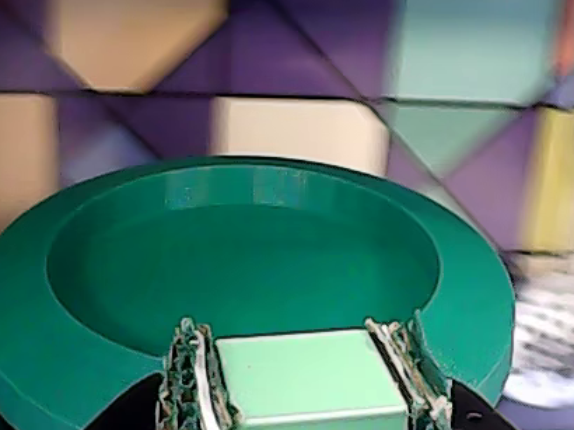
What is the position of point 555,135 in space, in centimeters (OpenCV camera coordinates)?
(12.0, -3.6, 40.5)

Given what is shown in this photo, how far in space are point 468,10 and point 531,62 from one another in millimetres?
37

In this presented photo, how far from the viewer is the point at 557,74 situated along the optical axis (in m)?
0.40

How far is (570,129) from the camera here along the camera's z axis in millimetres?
405

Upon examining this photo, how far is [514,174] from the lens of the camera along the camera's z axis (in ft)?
1.34

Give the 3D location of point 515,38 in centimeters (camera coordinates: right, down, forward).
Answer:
(9.9, -7.6, 39.1)

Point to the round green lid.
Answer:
(130, 315)

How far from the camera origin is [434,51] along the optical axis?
39.1 centimetres

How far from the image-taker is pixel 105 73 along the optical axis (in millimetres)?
388

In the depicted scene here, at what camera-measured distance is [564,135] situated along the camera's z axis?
1.330ft

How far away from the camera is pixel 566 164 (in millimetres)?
410

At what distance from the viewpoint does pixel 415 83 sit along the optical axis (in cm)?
39.5
